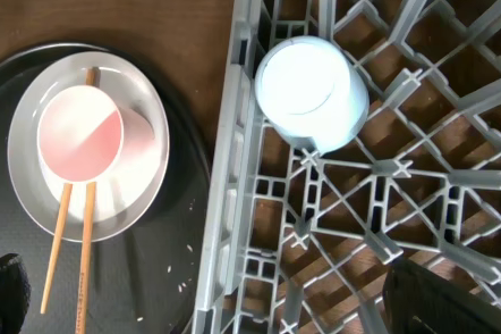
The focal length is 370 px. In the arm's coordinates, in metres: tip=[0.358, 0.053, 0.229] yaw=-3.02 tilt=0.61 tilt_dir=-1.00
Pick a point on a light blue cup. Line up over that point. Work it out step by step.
Light blue cup: at (311, 93)
Going straight down, the gripper lands at: (279, 213)
Gap right in the image ≈ 0.028 m
Gap up in the image ≈ 0.077 m
Image right, in the arm's axes = (cos(yaw), sin(yaw)) = (cos(-3.02), sin(-3.02)) = (-0.993, -0.121)
Image up, in the arm's axes = (-sin(yaw), cos(yaw)) = (0.121, -0.993)
Move = gap right × image right + gap up × image up = 0.028 × (-0.993, -0.121) + 0.077 × (0.121, -0.993) = (-0.018, -0.080) m
New position = tip + move = (0.358, 0.053) + (-0.018, -0.080) = (0.340, -0.027) m
Distance to move = √((-0.018)² + (-0.080)²) = 0.082 m
Lined up to begin with (within 0.02 m)? 0.082 ≥ 0.02, so no
